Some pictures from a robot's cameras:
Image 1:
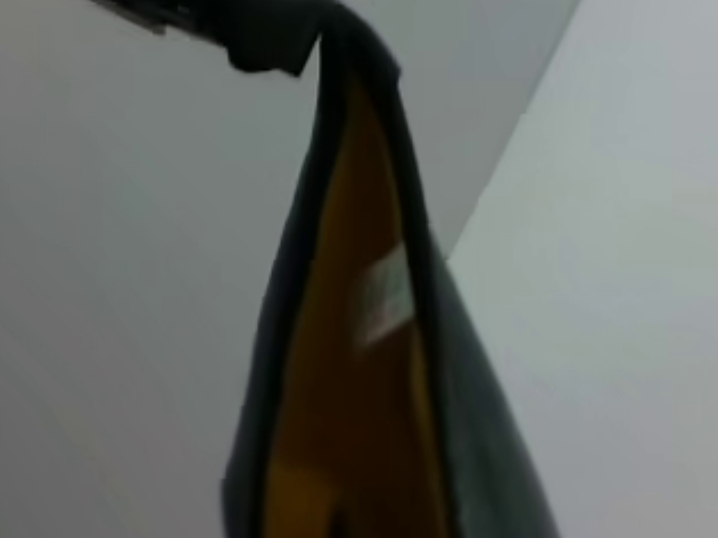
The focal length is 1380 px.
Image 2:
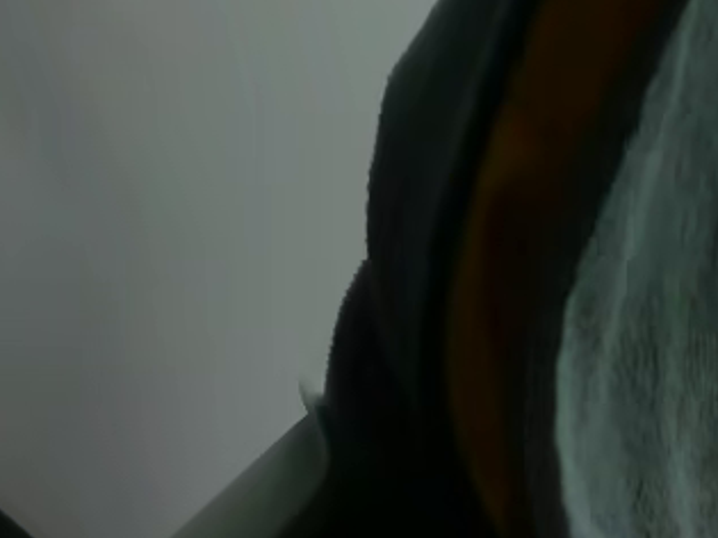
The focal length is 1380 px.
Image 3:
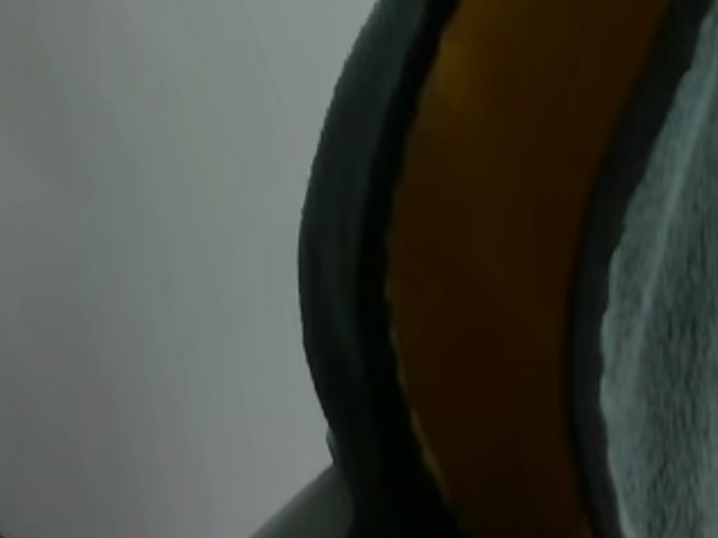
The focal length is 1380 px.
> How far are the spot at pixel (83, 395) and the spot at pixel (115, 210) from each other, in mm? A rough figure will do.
87mm
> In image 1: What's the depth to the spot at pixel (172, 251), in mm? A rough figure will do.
719mm
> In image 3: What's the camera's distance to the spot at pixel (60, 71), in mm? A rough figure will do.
570mm
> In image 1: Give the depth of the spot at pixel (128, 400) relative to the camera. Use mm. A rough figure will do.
717mm
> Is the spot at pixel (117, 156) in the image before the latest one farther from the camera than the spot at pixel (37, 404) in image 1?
no
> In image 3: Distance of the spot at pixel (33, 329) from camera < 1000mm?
yes
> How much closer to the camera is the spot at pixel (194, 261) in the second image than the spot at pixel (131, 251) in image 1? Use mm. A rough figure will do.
109mm
